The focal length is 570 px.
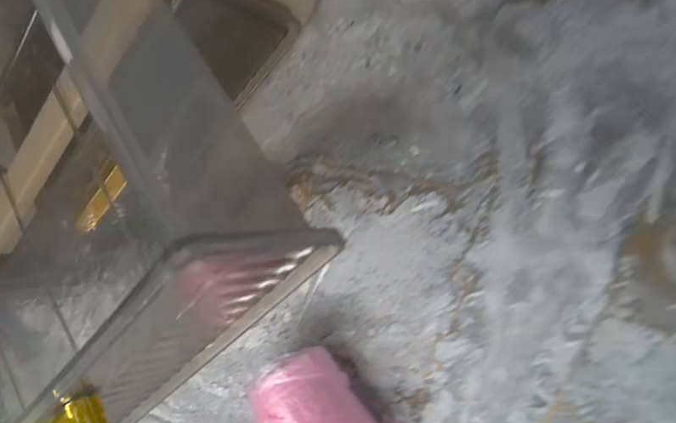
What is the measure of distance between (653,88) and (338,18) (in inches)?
4.26

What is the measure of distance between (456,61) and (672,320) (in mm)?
99

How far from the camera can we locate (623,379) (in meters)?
0.200

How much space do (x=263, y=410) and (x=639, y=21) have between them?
159 mm

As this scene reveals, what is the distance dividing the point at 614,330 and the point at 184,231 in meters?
0.139

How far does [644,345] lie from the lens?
0.652 feet

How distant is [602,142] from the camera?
0.684 ft

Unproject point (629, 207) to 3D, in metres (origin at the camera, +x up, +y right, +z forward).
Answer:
(-0.001, 0.078, 0.204)

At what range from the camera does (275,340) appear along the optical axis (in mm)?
262

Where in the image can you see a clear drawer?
(99, 335)

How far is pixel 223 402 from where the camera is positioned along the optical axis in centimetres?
27.4

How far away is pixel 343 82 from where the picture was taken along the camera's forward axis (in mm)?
254

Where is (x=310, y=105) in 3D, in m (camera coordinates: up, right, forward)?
(0.041, -0.014, 0.260)

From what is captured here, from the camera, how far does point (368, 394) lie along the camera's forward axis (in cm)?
23.7

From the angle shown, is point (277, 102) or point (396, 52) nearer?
point (396, 52)

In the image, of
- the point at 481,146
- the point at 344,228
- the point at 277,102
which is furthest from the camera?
the point at 277,102

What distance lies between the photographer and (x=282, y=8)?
0.804 ft

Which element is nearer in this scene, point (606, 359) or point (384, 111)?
point (606, 359)
